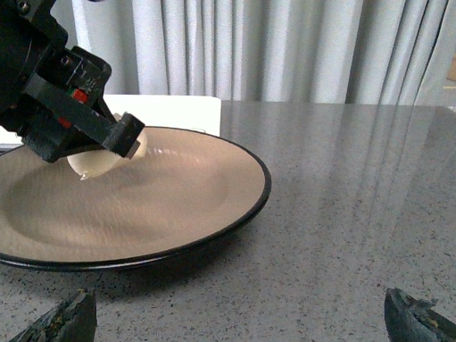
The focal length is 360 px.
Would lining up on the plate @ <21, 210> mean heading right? nope
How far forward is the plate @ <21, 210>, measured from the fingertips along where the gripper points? 15.1 centimetres
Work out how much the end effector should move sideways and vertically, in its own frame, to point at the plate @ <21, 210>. 14.2 centimetres left / 5.5 centimetres down
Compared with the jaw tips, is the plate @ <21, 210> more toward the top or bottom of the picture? top
